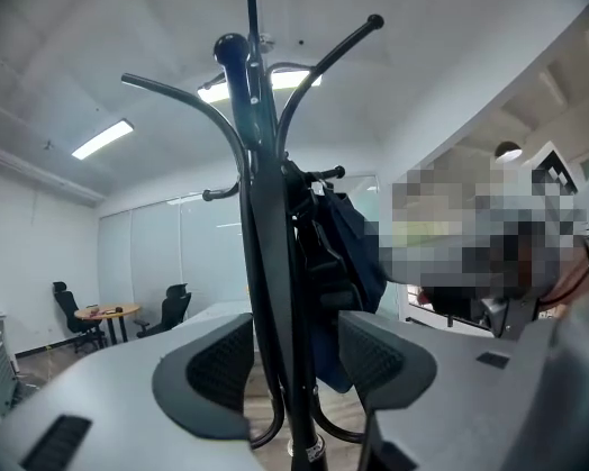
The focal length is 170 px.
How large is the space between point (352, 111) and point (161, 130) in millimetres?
3314

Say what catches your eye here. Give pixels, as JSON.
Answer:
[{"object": "pole", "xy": [278, 313]}]

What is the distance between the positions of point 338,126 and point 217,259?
301.2 centimetres

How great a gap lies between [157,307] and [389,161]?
4.465 meters

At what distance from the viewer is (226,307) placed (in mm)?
2015

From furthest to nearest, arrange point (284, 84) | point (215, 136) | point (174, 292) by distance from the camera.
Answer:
point (215, 136)
point (174, 292)
point (284, 84)

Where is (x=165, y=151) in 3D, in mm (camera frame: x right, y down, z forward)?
(-2427, -1566, 2534)

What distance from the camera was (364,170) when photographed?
2552 millimetres

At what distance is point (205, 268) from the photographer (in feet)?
7.612

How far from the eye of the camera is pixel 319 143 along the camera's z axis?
8.573 ft

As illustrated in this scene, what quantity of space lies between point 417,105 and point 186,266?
395.1 cm

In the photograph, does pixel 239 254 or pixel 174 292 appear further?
pixel 239 254

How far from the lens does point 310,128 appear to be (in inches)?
104.38

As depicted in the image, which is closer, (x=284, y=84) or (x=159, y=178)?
(x=284, y=84)

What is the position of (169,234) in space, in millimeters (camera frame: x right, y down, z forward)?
(-2010, -6, 2372)

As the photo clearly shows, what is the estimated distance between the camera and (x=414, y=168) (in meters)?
1.928

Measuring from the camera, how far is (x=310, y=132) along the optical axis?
2.642 metres

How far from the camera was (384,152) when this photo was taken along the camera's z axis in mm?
2493
